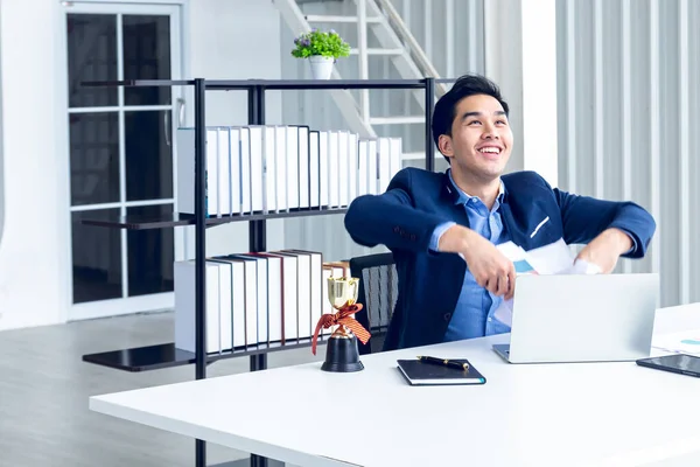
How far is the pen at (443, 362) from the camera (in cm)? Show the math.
Edges: (418, 356), (468, 366)
Actual size across the line of sight ~ 10.1 cm
Size in pixels = sqrt((468 - 418)**2 + (366 - 356)**2) = 51 px
Focal length ~ 1770 px
Distance from the camera = focal length * actual size / size in pixels = 1770 * 10.1 / 51 = 350.5 cm
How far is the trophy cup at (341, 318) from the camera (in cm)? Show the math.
Edges: (355, 277), (333, 372)
Actual size across the line of sight ~ 19.2 cm
Size in pixels = sqrt((355 - 333)**2 + (372 - 277)**2) = 98 px
Distance from the camera = focal length * actual size / size in pixels = 1770 * 19.2 / 98 = 346.8 cm
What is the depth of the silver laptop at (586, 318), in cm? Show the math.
Edges: (493, 344), (651, 343)
Actual size across the line of sight ~ 32.0 cm
Size in pixels = sqrt((651 - 493)**2 + (344 - 343)**2) = 158 px
Distance from the camera = focal length * actual size / size in pixels = 1770 * 32.0 / 158 = 358.5 cm
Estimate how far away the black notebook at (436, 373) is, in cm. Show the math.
Edges: (399, 372), (480, 372)
Actual size across the line of sight ~ 15.2 cm
Size in pixels = 480 - 399 = 81 px
Distance from the camera = focal length * actual size / size in pixels = 1770 * 15.2 / 81 = 332.1 cm
